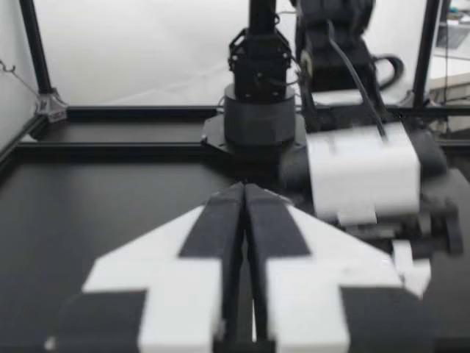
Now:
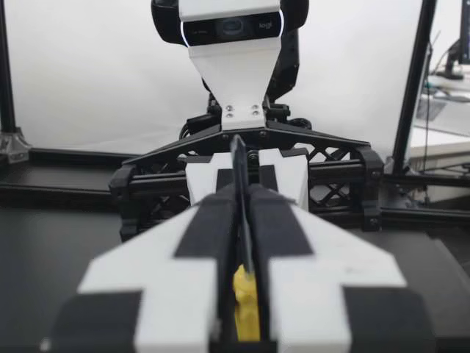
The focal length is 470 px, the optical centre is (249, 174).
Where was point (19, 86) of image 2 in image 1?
[50, 48]
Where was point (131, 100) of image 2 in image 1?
[156, 52]
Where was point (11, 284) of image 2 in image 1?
[69, 231]
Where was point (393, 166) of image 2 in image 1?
[413, 99]
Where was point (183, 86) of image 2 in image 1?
[204, 34]
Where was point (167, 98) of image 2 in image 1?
[190, 48]
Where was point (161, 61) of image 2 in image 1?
[181, 11]
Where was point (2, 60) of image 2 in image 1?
[32, 25]
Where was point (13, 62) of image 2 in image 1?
[42, 25]
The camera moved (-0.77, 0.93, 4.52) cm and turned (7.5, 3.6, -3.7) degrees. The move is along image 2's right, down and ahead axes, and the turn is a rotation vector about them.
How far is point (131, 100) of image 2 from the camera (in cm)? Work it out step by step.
Same point in image 1: (156, 52)
Lens distortion: small
Without the rotation = (156, 52) rotated by (-7.5, -3.6, 3.7) degrees = (134, 108)
Parallax in y = 108 - 100 = 8 px, too small to triangulate
Estimated depth ≈ 91.8 cm
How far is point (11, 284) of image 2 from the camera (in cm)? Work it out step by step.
Same point in image 1: (69, 231)
Lens distortion: small
Without the rotation = (69, 231) rotated by (-7.5, -3.6, 3.7) degrees = (24, 284)
Parallax in x = 24 - 11 = 13 px
Pixels from centre = 24 - 249 = -225 px
Depth = (focal length · move right - pixels from centre · move ahead) / parallax = (470 · (-0.77) - (-225) · 4.52) / 13 = (-361.9 - (-1017)) / 13 = 655.1 / 13 = 50.4 cm
